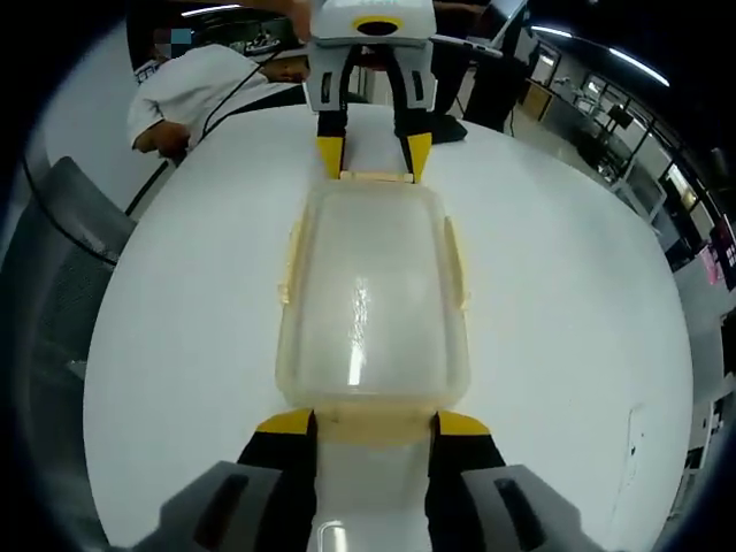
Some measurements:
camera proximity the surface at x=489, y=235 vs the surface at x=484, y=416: surface at x=484, y=416
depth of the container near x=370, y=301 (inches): 6.1
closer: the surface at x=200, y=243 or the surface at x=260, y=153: surface at x=200, y=243
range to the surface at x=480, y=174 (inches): 9.2
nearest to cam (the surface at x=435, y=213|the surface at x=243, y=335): surface at x=243, y=335
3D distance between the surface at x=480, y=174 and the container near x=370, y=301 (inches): 8.1
